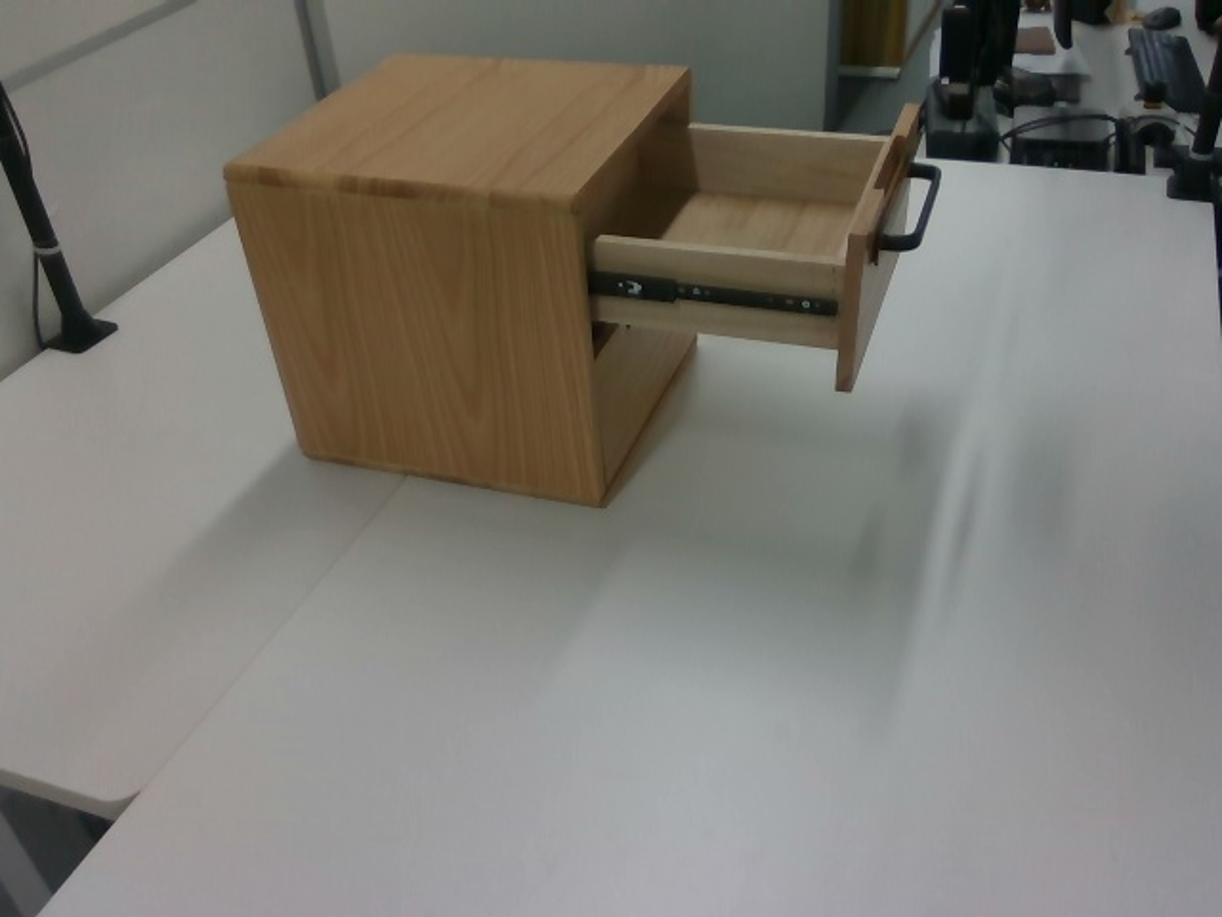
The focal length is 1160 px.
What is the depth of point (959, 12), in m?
0.984
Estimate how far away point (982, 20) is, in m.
1.021
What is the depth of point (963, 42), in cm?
99.4
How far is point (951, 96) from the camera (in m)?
1.041
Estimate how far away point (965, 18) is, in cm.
98.3
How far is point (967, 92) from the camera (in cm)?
103.8
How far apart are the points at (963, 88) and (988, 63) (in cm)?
9.6
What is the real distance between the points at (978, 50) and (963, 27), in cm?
4.0
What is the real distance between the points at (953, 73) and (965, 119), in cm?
5.6
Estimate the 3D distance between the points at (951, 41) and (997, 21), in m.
0.096
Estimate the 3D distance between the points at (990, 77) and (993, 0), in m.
0.102
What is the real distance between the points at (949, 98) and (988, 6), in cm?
8.1
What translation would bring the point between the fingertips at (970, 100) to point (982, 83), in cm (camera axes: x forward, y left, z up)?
2.7, -1.9, 2.5
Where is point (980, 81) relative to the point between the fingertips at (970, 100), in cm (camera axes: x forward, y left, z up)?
2.6, -1.7, 2.6
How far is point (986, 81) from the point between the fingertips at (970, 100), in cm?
4.1
